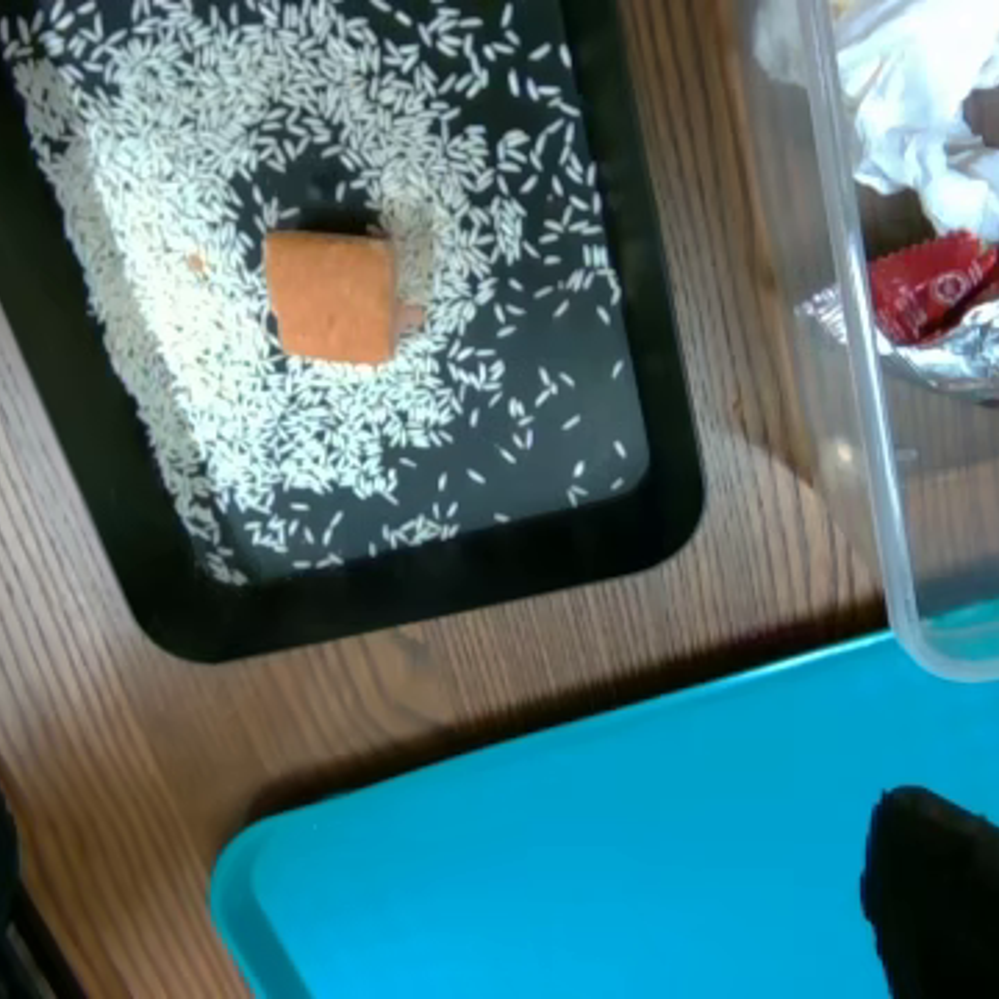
What's the depth of the black tray @ <212, 622> in this frame? Answer in cm. Leave out the unit. -> 31.4
Could you tell me how far to the left or right the black tray @ <212, 622> is from the fingers? Answer in cm. -> left: 7.9
